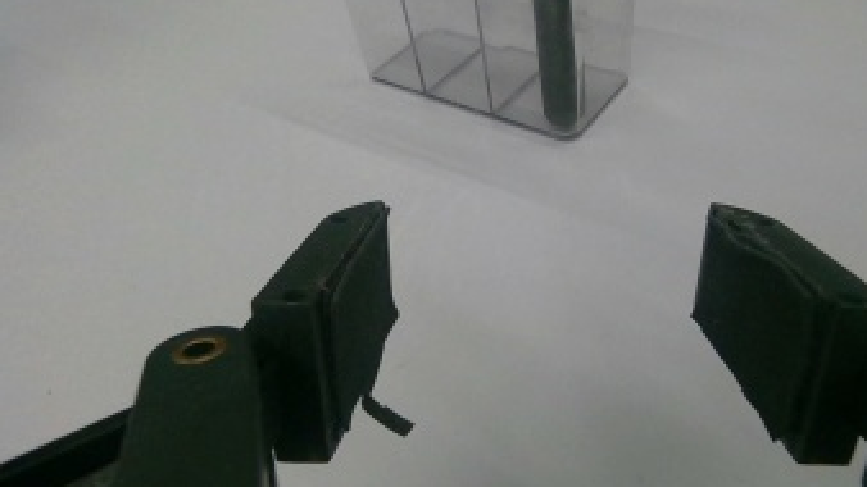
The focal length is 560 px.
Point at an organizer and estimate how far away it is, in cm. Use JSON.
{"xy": [493, 21], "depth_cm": 21.8}
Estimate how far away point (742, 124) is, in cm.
24.6
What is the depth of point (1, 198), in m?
0.261
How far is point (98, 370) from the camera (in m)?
0.191
